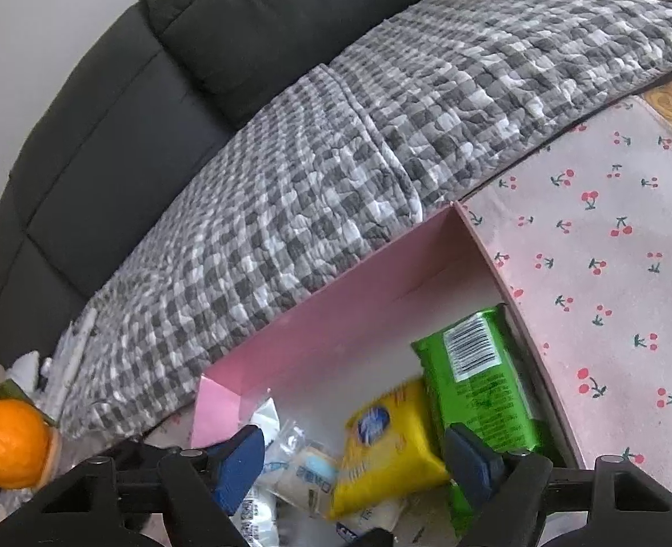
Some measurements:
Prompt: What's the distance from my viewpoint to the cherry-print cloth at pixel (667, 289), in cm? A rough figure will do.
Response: 17 centimetres.

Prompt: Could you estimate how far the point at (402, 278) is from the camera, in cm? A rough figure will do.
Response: 29 centimetres.

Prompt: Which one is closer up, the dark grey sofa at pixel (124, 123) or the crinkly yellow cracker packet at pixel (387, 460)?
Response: The crinkly yellow cracker packet.

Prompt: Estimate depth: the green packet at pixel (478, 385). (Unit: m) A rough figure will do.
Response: 0.17 metres.

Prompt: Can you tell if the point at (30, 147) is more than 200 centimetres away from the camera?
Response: No.

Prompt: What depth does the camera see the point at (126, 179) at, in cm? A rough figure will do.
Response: 80 centimetres.

